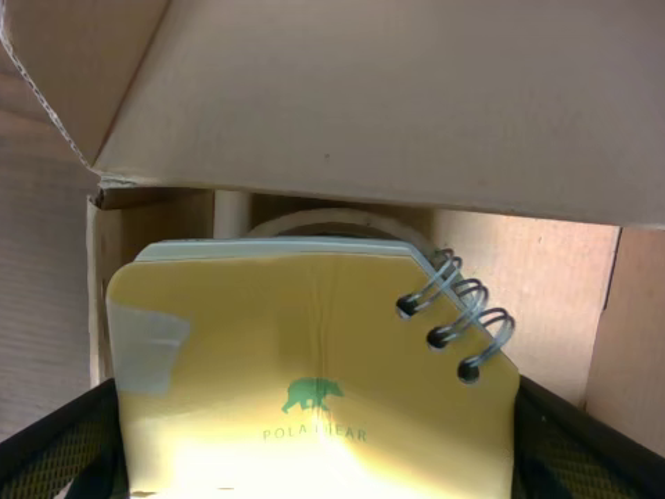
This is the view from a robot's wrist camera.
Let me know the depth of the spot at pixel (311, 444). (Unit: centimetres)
9.0 centimetres
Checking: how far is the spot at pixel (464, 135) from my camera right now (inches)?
4.6 inches
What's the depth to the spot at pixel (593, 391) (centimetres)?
21.5 centimetres
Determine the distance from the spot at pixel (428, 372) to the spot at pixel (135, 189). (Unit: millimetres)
85 millimetres
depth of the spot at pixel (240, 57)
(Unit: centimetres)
12.7 centimetres
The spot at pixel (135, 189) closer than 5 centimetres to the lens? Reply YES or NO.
NO
